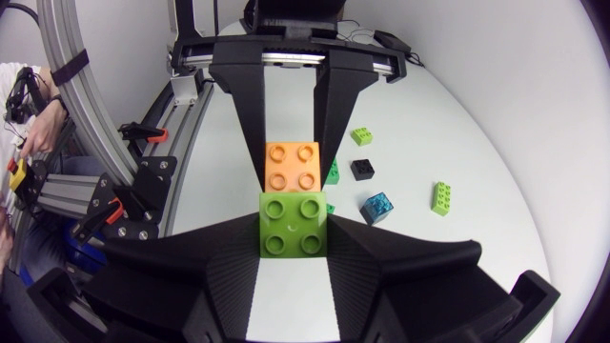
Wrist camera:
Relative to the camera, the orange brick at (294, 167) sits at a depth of 12 cm.
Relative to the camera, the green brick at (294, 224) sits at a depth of 9 cm.
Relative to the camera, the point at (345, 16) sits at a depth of 183 cm.
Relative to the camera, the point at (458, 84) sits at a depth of 66 cm.
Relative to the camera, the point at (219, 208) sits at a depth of 31 cm.
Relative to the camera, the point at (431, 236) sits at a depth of 30 cm.
